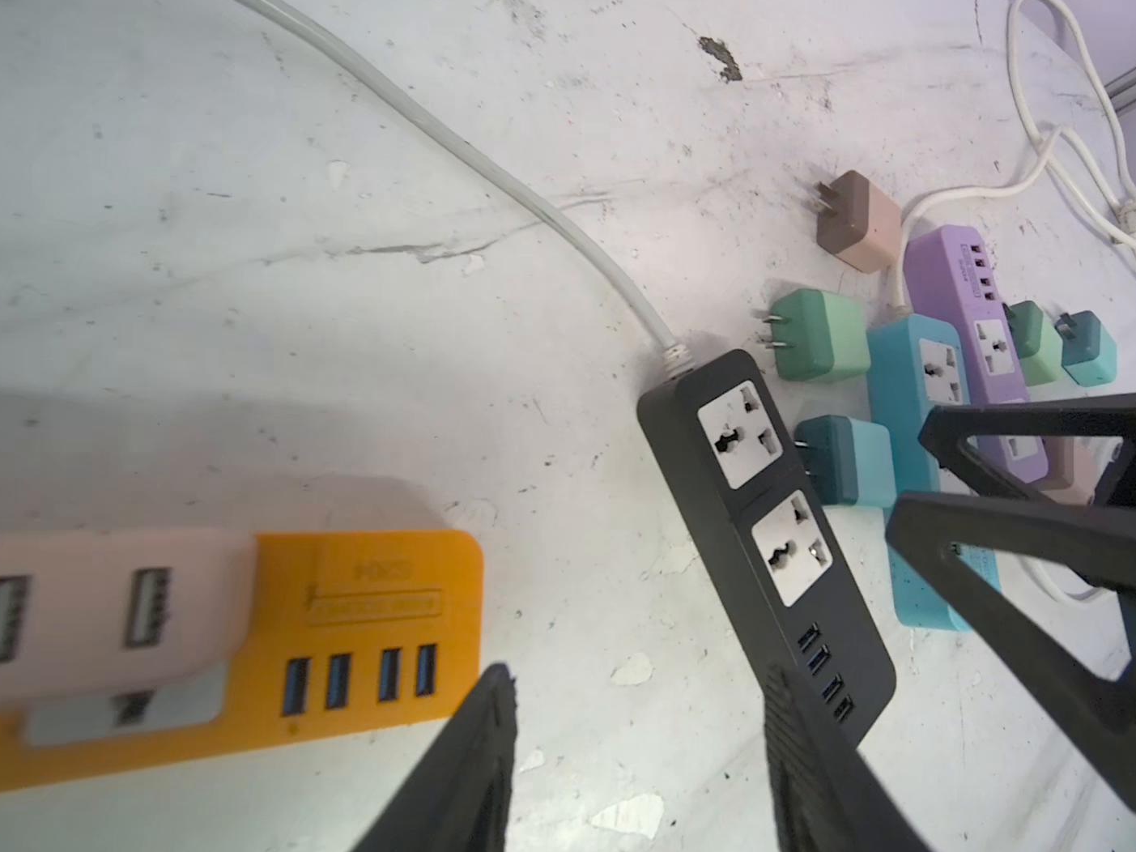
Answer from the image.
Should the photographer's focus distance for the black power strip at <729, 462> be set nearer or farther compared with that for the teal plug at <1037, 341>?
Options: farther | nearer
nearer
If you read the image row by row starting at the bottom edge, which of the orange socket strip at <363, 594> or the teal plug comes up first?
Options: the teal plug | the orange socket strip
the orange socket strip
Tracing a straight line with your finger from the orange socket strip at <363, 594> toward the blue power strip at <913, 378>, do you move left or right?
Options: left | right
right
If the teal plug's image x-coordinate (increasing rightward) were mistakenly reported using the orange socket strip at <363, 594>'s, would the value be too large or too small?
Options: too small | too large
too small
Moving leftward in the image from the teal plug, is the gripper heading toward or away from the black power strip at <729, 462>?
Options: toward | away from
toward
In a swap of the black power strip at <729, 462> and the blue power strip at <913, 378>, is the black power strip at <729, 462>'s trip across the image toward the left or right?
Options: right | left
right
